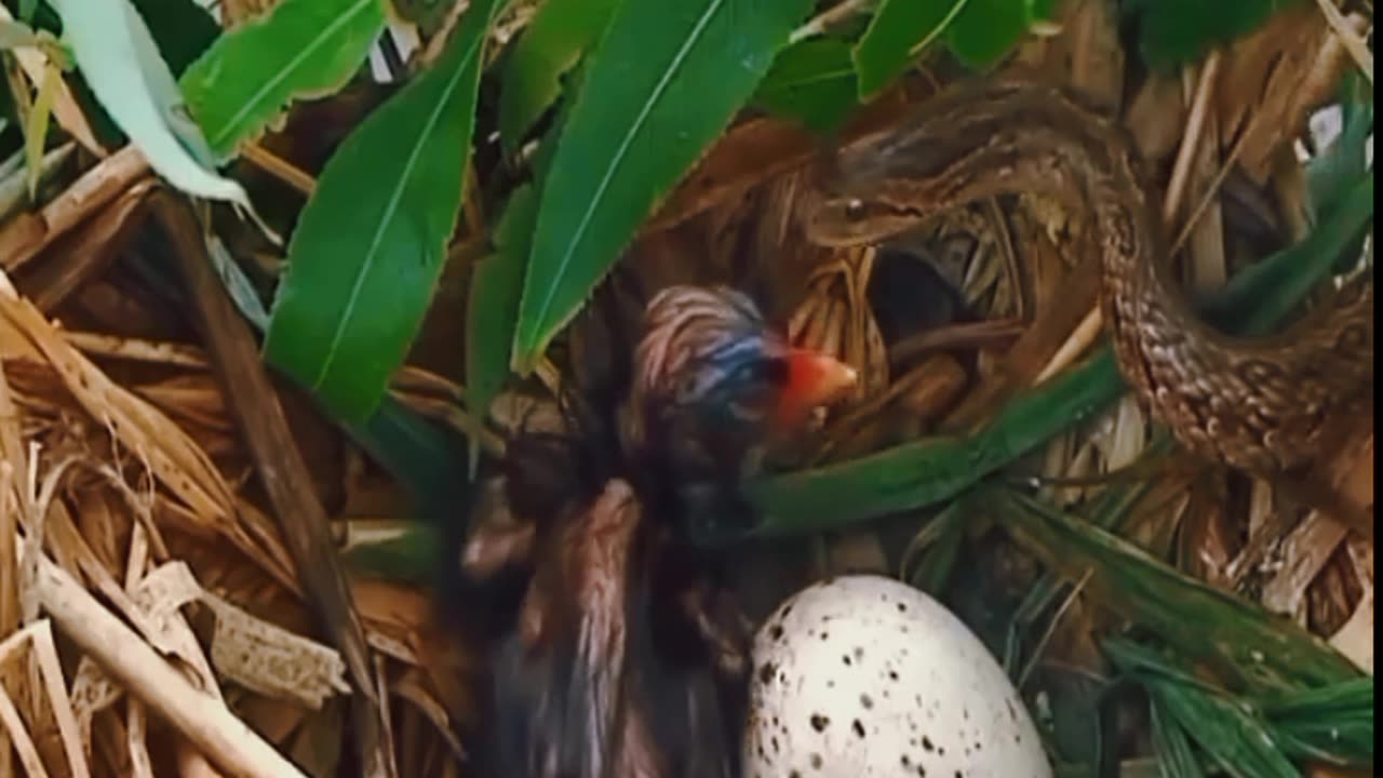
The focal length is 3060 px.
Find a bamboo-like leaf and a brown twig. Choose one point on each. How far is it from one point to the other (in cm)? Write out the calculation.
Bamboo-like leaf: pixel (497, 302), depth ≈ 19.9 cm
Brown twig: pixel (84, 250), depth ≈ 20.5 cm
Difference across the image ≈ 2.8 cm
Depth difference = 20.5 − 19.9 = 0.6 cm
Straight-line distance = √(difference across the image² + depth difference²) = √(2.8² + 0.6²) = 2.9 cm
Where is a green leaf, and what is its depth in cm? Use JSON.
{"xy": [934, 458], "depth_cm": 19.3}
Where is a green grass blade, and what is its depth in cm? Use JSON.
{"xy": [1176, 602], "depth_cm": 18.3}
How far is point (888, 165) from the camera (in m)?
0.193
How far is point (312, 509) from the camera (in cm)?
20.4
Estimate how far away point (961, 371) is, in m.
0.192
